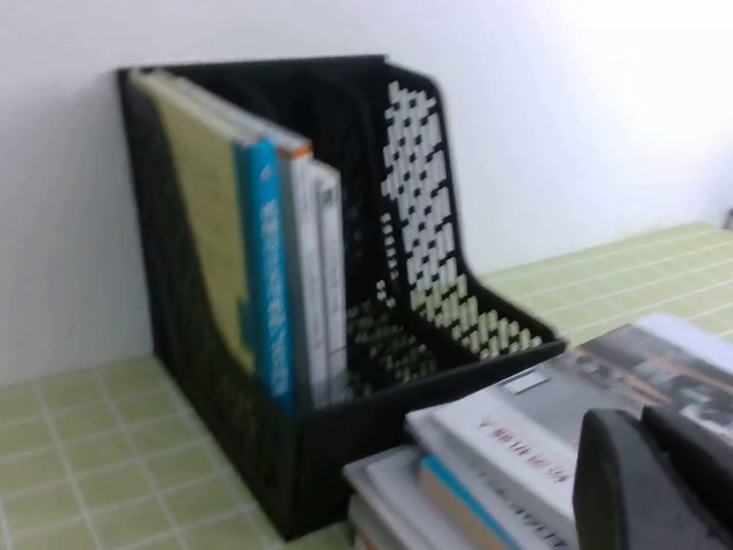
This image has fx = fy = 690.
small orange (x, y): Can't see any small orange.
dist point (372, 335) to point (34, 424) (centimeters): 29
blue-edged volume pixel: (458, 494)
